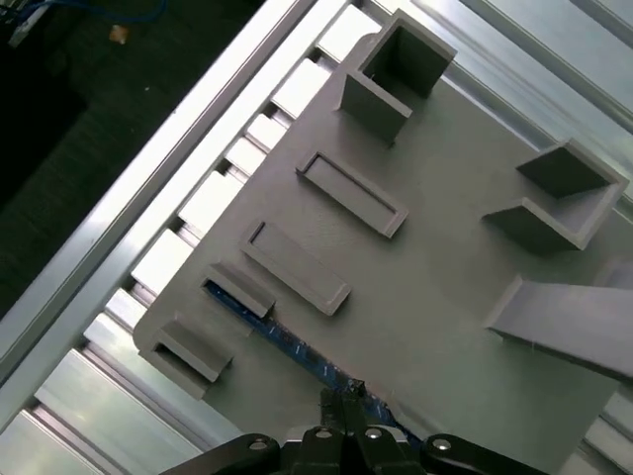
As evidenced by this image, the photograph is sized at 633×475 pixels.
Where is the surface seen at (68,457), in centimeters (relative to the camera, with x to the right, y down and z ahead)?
(-12.7, 11.0, 19.9)

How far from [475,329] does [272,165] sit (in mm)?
134

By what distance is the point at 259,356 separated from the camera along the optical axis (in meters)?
0.20

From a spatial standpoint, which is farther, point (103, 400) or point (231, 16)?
point (231, 16)

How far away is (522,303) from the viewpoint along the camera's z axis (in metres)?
0.18

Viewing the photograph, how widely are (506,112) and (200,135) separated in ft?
0.55

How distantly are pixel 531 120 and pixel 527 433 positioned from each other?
0.17 metres

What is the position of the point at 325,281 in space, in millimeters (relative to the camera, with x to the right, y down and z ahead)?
(5, 19, 190)

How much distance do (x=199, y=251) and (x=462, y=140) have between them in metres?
0.15

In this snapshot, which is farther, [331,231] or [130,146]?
[130,146]

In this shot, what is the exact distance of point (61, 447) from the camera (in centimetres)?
19.9

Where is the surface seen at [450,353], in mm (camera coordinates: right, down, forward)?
(70, 57, 201)

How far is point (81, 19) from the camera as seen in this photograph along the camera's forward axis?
0.99 m

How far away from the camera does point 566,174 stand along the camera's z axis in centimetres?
18.2

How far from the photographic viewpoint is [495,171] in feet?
0.67

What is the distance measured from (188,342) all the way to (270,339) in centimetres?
4.0

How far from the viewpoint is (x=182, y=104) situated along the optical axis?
208 millimetres

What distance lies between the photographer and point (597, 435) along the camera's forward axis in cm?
20.8

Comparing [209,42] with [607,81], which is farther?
[209,42]

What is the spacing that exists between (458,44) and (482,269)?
0.12m

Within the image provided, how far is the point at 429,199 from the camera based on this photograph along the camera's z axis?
203mm
